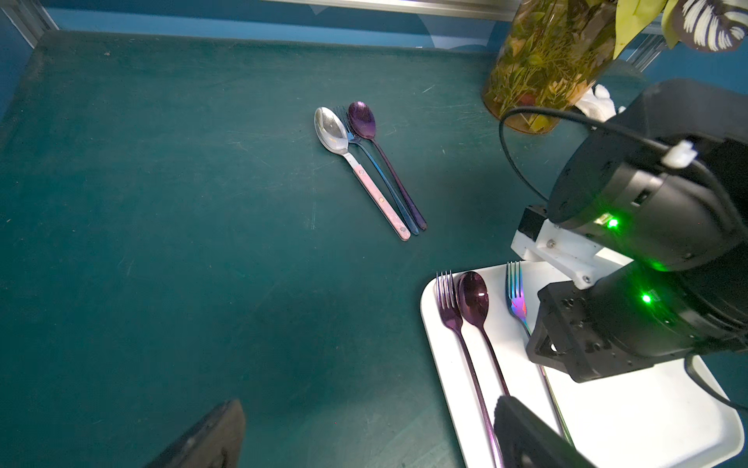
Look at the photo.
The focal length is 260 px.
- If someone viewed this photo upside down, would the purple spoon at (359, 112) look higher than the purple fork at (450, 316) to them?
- No
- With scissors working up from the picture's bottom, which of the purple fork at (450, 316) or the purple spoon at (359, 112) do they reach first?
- The purple fork
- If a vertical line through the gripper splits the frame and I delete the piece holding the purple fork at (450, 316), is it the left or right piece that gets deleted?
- Right
